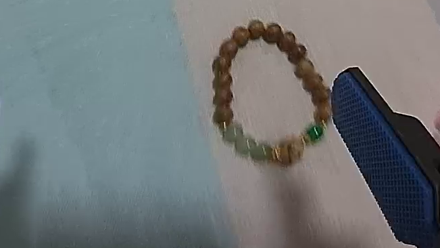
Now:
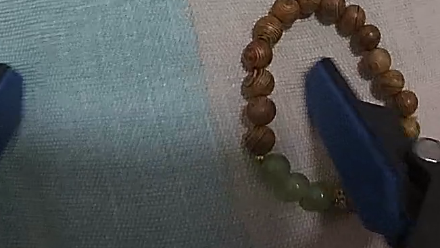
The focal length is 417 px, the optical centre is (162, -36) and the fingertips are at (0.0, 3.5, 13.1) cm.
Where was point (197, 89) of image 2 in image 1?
[184, 85]
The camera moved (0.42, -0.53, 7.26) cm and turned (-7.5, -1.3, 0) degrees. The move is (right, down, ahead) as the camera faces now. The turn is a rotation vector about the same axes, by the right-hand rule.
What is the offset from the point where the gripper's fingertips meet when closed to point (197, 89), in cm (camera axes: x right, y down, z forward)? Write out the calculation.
Same point in image 1: (184, 85)
Lens distortion: small
Without the rotation = (184, 85) rotated by (7.5, 1.3, 0) degrees = (193, 28)
Disparity in y = 28 - 89 = -61 px
Pixels from centre = 28 - (-36) = 64 px
Depth = (focal length * move down - pixels from centre * move ahead) / disparity = (417 * (-0.53) - 64 * 7.26) / (-61) = (-221.01 - 464.64) / (-61) = -685.65 / (-61) = 11.2 cm
Right of the camera: about 1.0 cm
Down from the camera: about 3.5 cm
From the fingertips = (right, down, depth) - fingertips = (1.0, 3.5, 11.2) - (0.0, 3.5, 13.1) = (1.0, 0.0, -1.9) cm
Between the fingers? yes
